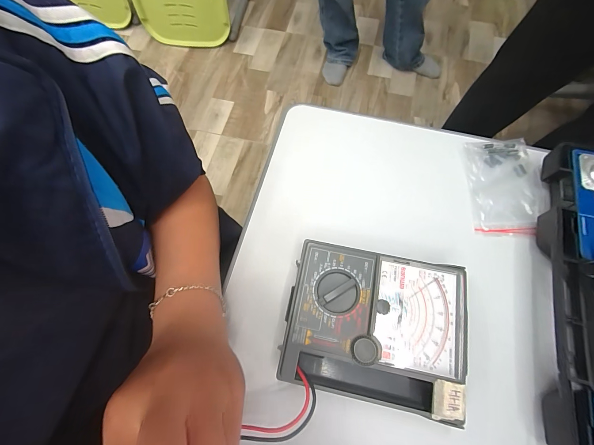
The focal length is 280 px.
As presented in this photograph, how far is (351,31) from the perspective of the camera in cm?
104.7

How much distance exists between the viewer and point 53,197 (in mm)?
158

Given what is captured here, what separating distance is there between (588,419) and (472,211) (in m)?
0.187

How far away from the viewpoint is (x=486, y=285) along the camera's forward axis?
28.2 centimetres

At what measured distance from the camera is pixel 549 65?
498 mm

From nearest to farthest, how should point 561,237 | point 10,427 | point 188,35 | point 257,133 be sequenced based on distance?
point 10,427 → point 561,237 → point 257,133 → point 188,35

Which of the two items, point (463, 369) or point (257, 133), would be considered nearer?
point (463, 369)

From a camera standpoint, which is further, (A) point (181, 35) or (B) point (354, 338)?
(A) point (181, 35)

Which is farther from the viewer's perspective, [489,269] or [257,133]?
[257,133]

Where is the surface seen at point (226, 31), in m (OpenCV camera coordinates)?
(-0.297, -0.804, 1.196)

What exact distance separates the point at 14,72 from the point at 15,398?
0.200m

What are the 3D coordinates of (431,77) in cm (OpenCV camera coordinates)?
(52.9, -57.4, 112.2)

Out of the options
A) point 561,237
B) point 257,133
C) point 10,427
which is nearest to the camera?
point 10,427

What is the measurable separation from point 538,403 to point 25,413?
1.301 feet

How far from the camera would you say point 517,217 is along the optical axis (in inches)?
11.77

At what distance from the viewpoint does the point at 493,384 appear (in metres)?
0.256

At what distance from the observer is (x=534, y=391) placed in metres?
0.249

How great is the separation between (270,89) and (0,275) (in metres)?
1.168

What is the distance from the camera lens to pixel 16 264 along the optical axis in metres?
0.162

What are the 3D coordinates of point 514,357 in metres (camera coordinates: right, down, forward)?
(0.200, 0.125, 0.262)

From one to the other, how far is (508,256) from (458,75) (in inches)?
42.91

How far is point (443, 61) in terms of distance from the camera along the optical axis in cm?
114.3

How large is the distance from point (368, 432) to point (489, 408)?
109 millimetres
